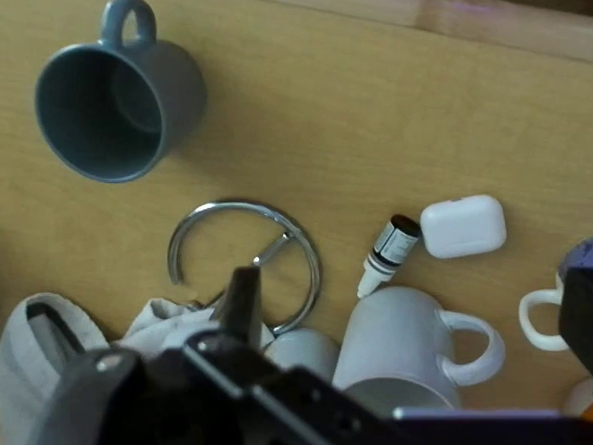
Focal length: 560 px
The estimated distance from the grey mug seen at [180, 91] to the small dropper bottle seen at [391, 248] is 19 cm.
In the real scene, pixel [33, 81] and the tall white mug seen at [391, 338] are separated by 34 cm, point to point.
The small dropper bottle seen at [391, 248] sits 41 cm from the camera.
